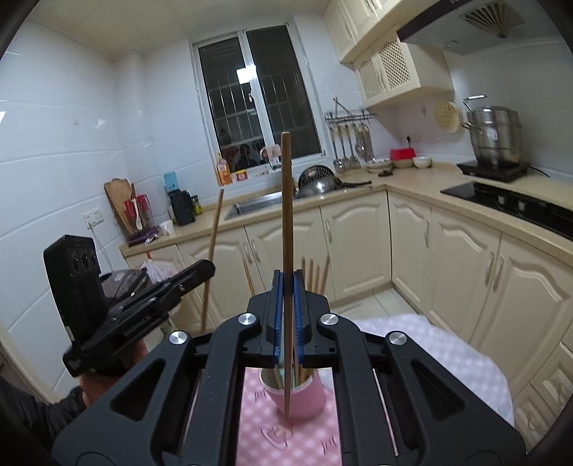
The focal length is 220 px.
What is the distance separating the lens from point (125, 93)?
1165mm

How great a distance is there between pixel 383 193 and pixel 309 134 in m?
0.852

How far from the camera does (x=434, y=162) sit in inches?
53.82

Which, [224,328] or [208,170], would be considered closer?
[224,328]

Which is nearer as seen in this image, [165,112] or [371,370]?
[371,370]

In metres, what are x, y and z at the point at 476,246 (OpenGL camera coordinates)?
(0.700, -0.097, -0.601)

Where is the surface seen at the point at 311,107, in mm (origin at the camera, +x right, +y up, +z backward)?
(194, 944, -1671)

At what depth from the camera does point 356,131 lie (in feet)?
5.494

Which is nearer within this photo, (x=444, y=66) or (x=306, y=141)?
(x=444, y=66)

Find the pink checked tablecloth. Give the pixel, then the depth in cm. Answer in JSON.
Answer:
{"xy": [447, 351], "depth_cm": 27.0}

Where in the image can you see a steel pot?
(496, 134)

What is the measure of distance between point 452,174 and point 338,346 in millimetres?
1493

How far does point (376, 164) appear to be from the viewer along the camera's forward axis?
158.2 centimetres

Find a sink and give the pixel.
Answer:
(250, 206)

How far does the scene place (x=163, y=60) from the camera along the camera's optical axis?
50.70 inches

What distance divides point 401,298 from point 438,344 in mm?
1207

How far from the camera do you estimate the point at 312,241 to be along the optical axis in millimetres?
1268

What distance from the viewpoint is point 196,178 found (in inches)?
64.02

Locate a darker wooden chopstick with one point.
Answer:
(286,200)

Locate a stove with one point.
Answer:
[519, 206]

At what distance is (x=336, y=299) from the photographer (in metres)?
1.412

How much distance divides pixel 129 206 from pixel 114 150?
52.9 centimetres

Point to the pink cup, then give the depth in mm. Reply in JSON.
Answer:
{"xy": [304, 398], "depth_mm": 225}
